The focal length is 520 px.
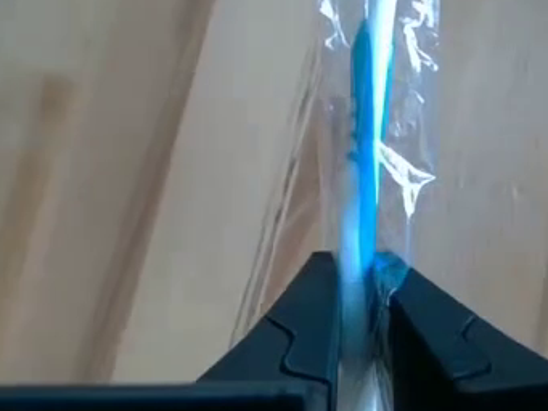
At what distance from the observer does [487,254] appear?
15.3 cm

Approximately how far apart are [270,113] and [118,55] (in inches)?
2.35

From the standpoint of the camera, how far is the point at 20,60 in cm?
19.3

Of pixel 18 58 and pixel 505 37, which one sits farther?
pixel 18 58

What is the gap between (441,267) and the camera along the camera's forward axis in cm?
15.6

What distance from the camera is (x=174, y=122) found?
17.8cm

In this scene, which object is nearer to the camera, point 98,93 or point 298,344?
point 298,344

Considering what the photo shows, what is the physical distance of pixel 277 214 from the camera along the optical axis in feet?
0.553

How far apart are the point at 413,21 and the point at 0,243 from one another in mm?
162

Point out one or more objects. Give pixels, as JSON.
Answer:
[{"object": "toothbrush", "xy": [365, 84]}]

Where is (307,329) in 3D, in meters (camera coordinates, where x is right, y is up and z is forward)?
(0.005, -0.017, 0.070)

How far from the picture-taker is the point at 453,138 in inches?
6.18

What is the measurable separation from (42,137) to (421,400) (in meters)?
0.166

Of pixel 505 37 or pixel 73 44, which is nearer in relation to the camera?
pixel 505 37

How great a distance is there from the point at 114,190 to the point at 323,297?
0.120m

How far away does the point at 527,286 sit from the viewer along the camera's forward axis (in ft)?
0.494

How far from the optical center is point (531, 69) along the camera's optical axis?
152mm

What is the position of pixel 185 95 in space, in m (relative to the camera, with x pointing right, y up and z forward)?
(-0.030, 0.038, 0.177)
